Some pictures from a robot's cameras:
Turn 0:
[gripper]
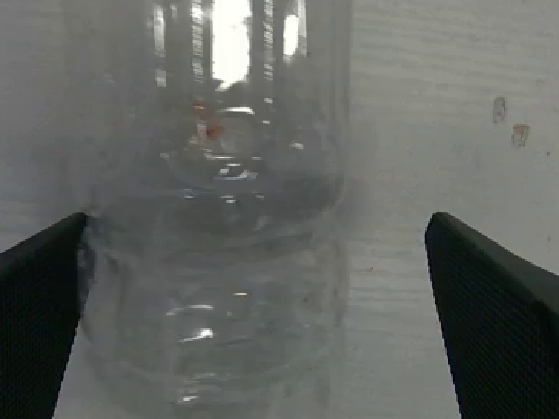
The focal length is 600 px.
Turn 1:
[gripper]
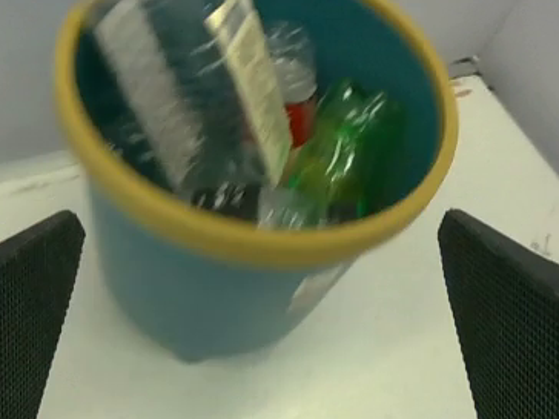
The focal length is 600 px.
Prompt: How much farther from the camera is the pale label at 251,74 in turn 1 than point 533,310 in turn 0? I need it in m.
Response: 0.248 metres.

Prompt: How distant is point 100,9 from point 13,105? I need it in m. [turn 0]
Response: 0.035 metres.

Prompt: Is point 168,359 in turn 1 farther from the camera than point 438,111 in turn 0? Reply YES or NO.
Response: YES.

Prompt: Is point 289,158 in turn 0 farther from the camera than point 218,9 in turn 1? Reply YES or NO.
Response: NO.

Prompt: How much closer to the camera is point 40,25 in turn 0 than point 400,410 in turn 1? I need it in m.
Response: 0.399 metres.

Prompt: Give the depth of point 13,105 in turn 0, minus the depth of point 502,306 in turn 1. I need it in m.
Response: 0.045 metres.

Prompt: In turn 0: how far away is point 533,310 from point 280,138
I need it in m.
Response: 0.090 metres.

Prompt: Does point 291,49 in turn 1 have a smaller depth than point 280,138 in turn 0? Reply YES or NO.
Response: NO.

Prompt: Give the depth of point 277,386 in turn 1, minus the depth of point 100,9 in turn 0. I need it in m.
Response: 0.385 metres.

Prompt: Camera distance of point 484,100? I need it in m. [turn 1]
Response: 0.796 metres.

